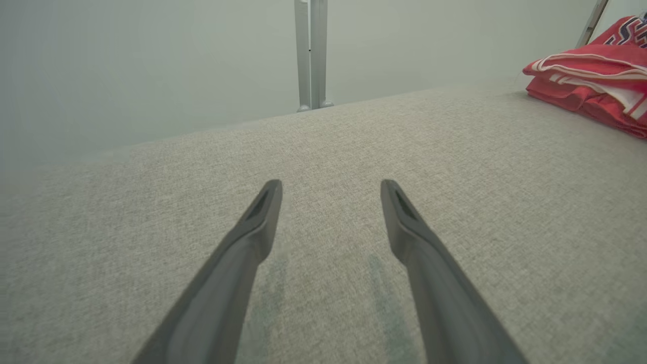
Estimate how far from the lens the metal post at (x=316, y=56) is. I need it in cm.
57.9cm
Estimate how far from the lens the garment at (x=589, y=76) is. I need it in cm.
27.9cm
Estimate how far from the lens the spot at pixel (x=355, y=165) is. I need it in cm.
19.1cm
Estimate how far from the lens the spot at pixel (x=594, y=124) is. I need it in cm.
26.8cm
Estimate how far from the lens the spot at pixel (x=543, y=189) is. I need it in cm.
17.0cm
